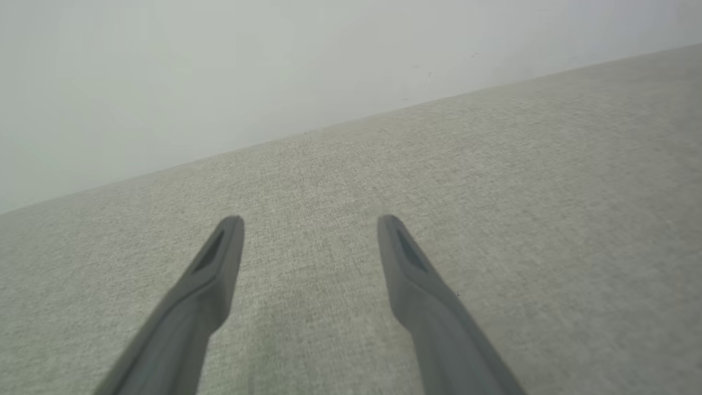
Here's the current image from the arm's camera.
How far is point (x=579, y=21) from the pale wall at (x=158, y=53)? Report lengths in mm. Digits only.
601
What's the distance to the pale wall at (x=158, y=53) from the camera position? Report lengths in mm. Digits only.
399
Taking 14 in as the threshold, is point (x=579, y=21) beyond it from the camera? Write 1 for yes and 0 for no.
1
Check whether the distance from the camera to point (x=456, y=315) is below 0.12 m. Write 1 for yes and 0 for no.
1
